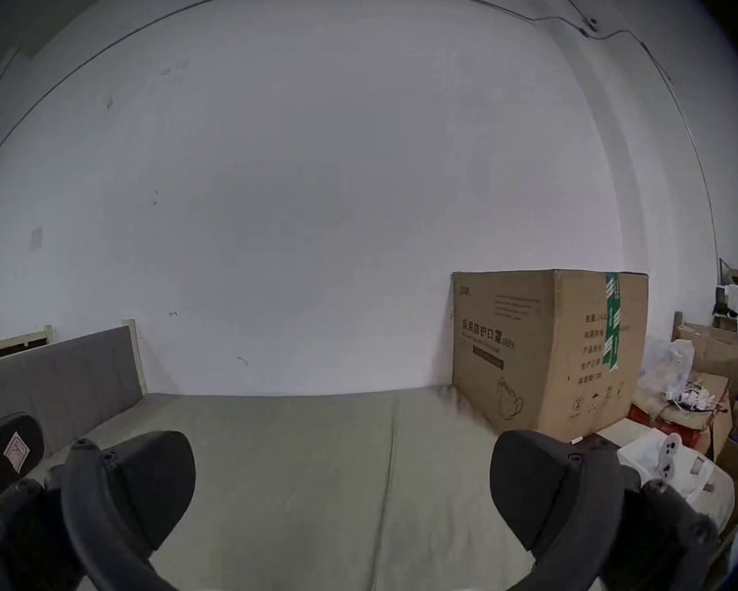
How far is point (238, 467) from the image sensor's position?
54.7 cm

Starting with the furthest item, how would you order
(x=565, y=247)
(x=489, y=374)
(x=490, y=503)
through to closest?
(x=565, y=247)
(x=489, y=374)
(x=490, y=503)

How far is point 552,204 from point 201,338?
1.874 metres

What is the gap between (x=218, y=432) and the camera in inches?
27.81

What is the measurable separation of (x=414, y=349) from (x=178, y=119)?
1624 mm

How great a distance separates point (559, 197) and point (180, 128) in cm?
200.7

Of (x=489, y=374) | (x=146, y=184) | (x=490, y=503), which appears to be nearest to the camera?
(x=490, y=503)

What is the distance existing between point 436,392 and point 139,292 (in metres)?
1.452

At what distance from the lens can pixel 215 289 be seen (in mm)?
1003

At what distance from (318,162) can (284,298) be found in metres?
0.595

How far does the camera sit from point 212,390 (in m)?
1.021

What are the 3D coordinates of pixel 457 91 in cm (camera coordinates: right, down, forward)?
(48.3, -104.9, 107.1)

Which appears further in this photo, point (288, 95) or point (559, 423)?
point (288, 95)

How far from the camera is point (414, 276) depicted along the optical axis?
43.56 inches

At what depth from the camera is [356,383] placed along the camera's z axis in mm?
1101

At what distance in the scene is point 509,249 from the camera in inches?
45.40

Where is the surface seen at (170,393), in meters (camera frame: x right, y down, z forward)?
(-0.962, 0.474, 0.982)

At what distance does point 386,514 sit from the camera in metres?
0.424

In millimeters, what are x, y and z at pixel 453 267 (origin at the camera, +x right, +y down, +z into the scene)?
(369, -123, 1125)

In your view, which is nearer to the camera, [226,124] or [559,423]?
[559,423]

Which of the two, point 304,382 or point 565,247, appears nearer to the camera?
point 304,382

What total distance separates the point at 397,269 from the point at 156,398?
4.147ft

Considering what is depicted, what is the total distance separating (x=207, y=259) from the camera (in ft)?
3.248
